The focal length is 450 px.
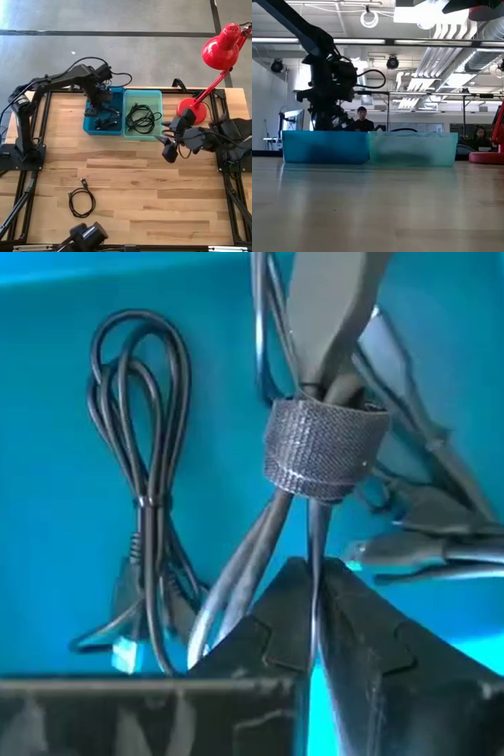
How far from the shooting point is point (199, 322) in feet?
0.538

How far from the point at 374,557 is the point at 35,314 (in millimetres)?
147

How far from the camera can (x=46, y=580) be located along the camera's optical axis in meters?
0.175

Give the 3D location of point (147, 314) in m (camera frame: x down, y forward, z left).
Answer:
(-0.065, 0.157, 0.035)

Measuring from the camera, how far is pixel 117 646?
160 mm

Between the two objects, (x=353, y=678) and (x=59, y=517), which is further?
(x=59, y=517)

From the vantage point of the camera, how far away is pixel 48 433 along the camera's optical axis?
167 mm

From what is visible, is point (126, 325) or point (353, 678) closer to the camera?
point (353, 678)

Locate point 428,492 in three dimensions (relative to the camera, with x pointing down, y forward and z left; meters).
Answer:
(-0.004, 0.165, -0.066)

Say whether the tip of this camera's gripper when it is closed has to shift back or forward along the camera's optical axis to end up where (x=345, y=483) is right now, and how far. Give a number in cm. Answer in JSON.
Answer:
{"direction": "back", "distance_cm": 2.7}

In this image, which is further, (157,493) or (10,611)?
(10,611)

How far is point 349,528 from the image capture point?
17.4cm

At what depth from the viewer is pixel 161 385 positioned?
16.3 centimetres

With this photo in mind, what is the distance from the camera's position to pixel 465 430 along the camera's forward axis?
174 millimetres

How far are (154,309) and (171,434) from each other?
1.80 inches

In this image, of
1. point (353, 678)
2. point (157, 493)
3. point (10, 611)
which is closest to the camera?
point (353, 678)

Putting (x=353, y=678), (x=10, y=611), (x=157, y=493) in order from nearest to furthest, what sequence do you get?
(x=353, y=678) < (x=157, y=493) < (x=10, y=611)

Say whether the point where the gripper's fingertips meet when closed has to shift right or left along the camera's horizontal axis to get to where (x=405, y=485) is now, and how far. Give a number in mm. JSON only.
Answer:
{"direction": "right", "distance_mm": 41}

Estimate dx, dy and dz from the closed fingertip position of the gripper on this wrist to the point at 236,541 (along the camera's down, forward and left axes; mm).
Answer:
(-6, 68, 23)

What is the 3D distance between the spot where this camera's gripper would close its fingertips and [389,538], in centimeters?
6.5

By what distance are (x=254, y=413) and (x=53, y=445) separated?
0.241 feet

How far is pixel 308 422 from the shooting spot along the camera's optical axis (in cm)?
7.9

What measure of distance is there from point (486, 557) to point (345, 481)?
0.076 meters

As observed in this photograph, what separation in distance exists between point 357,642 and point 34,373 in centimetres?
14.9

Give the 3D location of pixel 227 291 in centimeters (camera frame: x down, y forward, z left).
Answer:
(-7.6, 16.3, 0.8)

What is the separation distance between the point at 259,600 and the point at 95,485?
0.111 metres

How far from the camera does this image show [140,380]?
0.158m
